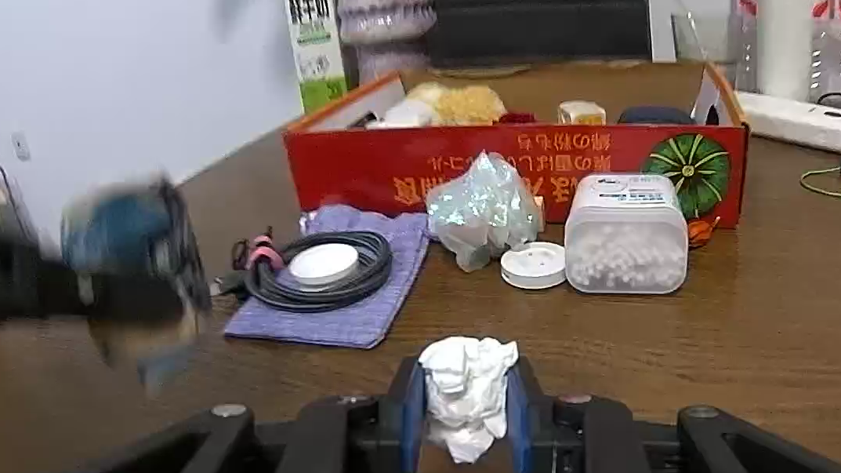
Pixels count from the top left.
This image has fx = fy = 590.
[request] Suppose you stand behind the camera facing the same way. Which shoulder, right or left, is the wrapper farther from?
[reply] Right.
[request] If the wrapper and the round white lid swapped places, which way would the wrapper have to move across the image, right or left?
[reply] Right.
